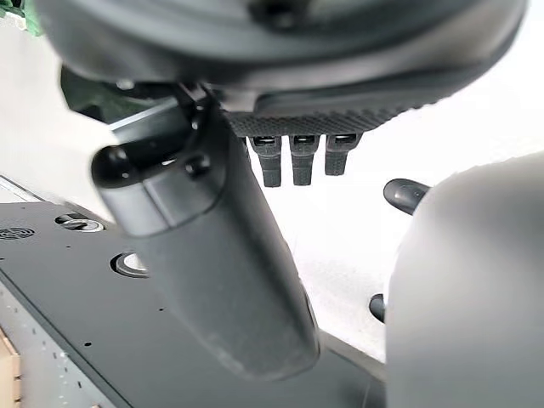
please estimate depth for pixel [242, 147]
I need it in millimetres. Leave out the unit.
62
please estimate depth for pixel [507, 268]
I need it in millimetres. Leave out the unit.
109
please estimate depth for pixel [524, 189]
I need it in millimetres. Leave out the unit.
124
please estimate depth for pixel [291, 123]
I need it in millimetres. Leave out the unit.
82
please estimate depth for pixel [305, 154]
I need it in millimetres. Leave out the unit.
143
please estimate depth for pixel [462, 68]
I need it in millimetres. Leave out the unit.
51
